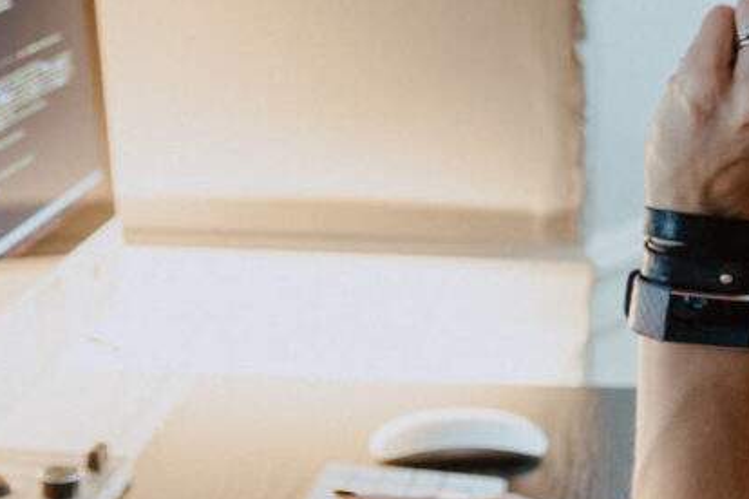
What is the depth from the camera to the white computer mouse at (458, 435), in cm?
117.9
